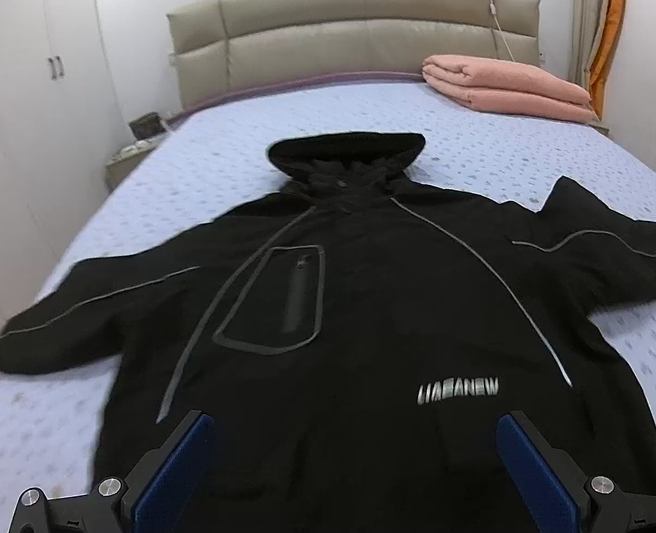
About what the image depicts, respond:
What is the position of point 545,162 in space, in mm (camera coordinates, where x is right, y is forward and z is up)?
(498, 644, 265)

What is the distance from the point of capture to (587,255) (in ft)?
0.984

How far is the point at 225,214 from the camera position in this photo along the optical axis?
511mm

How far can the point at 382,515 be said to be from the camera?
168mm

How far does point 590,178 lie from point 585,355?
589mm

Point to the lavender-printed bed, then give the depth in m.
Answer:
(503, 139), 0.760 m

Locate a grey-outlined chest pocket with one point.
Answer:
(279, 298)

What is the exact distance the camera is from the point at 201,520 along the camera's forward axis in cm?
17.8

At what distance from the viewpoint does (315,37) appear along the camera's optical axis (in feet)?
4.185

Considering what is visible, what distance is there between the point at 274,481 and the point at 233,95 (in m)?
1.583

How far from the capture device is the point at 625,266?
0.943 ft

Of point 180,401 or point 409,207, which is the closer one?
point 180,401

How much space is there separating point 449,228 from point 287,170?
0.989 ft

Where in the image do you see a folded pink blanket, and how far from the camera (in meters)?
(510,83), 0.929 meters

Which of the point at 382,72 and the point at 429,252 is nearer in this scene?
the point at 429,252

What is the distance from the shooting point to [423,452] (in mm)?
196

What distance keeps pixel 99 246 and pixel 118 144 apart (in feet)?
4.838

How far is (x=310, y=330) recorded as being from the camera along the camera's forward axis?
0.311 m

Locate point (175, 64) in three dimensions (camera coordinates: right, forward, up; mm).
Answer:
(-756, 1307, 1014)

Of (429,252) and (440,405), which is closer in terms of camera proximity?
(440,405)
